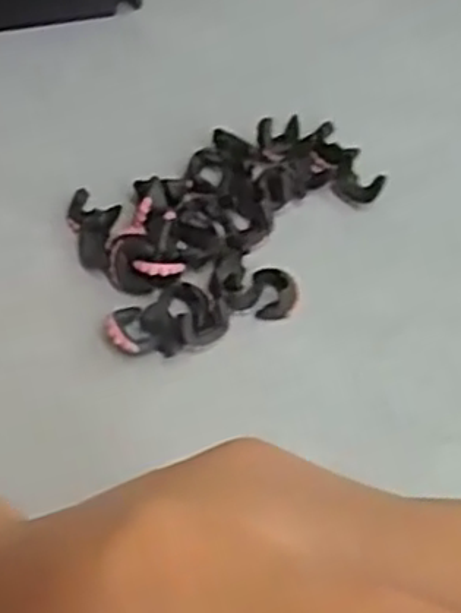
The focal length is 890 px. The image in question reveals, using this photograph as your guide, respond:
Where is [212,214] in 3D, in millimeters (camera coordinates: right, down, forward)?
(-5, -28, 277)

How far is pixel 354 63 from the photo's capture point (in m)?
0.307

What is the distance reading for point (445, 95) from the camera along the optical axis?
297 millimetres

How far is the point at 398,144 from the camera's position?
287 mm

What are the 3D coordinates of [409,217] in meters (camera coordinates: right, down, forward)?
(0.055, -0.027, 0.278)

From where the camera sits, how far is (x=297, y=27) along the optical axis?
318 mm

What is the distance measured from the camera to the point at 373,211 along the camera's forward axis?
0.914 ft

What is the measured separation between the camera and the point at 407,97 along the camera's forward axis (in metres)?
0.298

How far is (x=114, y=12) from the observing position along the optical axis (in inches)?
12.32

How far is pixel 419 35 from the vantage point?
311mm

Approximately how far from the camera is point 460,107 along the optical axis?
29.5 cm

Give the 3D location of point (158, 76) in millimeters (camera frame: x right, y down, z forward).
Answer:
(-24, -75, 304)
